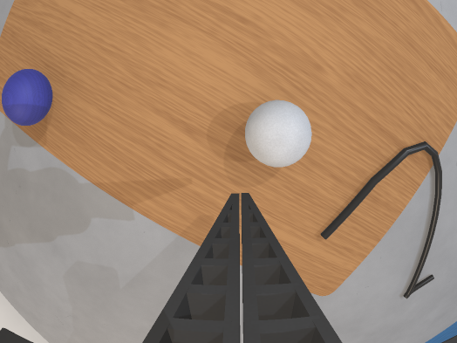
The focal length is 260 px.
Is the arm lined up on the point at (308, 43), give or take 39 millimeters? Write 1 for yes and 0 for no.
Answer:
0
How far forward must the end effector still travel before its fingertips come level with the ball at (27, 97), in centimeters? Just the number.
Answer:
0.8
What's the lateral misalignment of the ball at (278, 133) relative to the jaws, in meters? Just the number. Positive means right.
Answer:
+0.020
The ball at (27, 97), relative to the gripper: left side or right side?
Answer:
left
